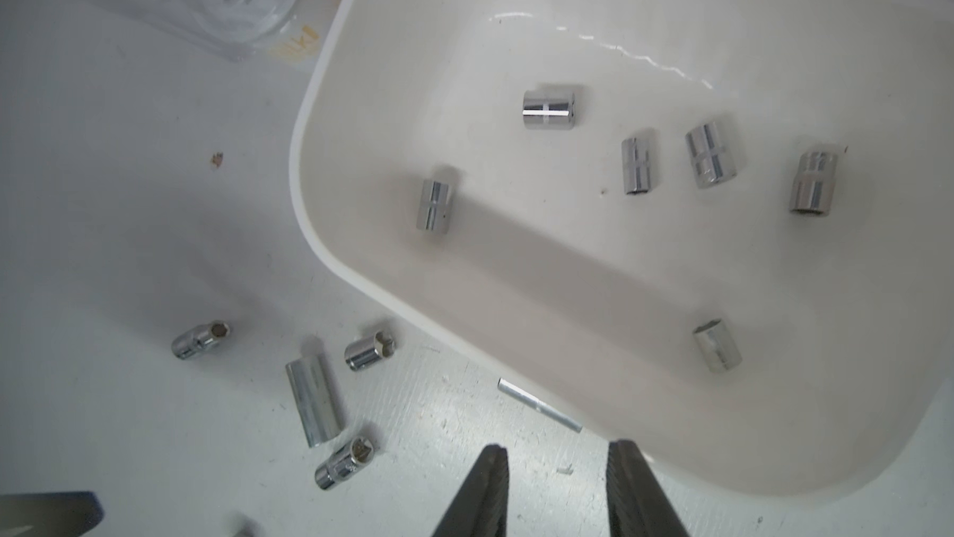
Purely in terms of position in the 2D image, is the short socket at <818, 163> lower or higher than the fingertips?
The short socket at <818, 163> is higher in the 2D image.
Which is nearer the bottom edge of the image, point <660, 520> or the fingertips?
Point <660, 520> is closer to the bottom edge than the fingertips.
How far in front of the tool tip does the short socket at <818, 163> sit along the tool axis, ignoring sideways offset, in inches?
About 4.1 in.
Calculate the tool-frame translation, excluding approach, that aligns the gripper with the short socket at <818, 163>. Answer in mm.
Move the gripper 130 mm right and 47 mm up.
